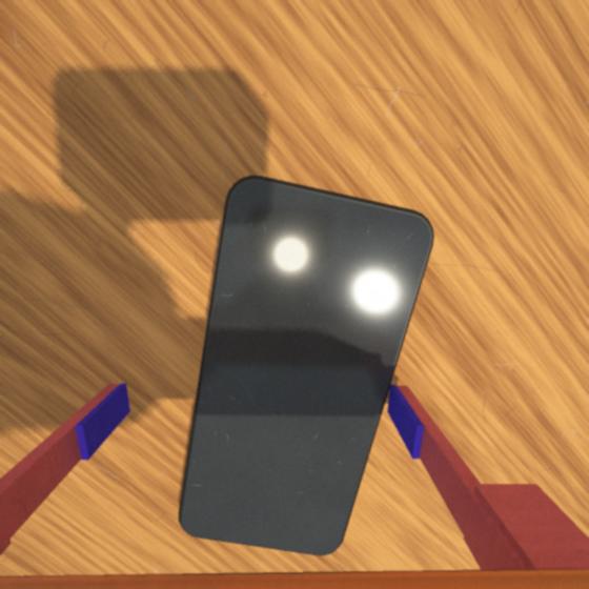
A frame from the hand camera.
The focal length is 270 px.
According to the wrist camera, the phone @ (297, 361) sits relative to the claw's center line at 0.7 in up.
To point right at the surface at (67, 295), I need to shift 2.8 in to the left and 1.6 in up.
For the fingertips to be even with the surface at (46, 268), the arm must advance 0.3 in.
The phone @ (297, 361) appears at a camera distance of 3.9 in.
